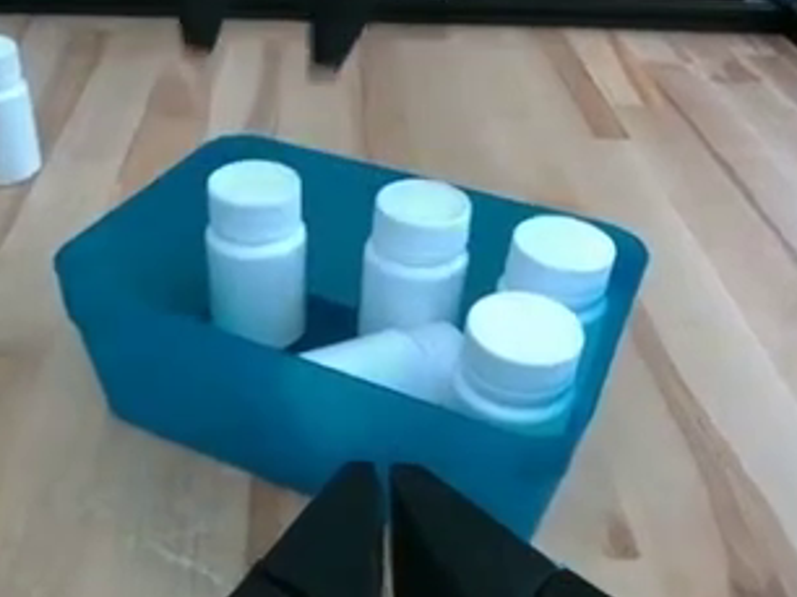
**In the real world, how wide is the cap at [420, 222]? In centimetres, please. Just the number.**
3.3

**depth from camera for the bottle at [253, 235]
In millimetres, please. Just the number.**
319

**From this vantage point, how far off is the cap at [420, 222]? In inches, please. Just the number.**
12.0

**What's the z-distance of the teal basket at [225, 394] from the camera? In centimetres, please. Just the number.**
28.2

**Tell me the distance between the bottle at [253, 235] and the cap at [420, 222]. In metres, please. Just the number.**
0.062

